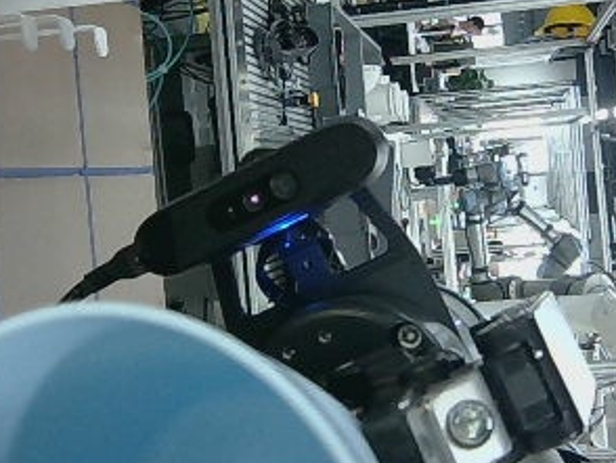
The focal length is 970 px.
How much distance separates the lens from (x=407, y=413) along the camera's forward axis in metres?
0.19

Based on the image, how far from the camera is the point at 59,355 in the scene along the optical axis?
6.09 inches

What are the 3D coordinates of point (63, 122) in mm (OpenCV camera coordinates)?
(-281, -126, 1127)

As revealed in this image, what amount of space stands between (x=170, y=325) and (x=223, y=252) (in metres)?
0.17

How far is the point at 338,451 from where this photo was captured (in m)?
0.14

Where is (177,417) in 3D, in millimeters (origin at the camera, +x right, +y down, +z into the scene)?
(-25, 36, 193)

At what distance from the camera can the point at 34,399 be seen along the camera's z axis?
0.16 m

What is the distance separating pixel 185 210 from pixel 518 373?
0.478 ft

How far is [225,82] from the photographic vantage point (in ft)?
6.55

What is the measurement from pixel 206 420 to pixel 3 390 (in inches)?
1.95

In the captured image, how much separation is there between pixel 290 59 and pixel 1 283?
1417 mm

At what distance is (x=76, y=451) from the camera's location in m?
0.18

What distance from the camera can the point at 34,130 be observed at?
41.59 inches

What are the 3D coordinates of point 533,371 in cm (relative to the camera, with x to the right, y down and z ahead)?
(4.6, 2.9, 20.0)

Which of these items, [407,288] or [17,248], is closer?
[407,288]

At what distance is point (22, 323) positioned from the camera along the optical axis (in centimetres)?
14.7

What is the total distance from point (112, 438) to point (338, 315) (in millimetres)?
109

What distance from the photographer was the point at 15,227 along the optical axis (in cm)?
100.3

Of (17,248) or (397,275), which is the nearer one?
(397,275)
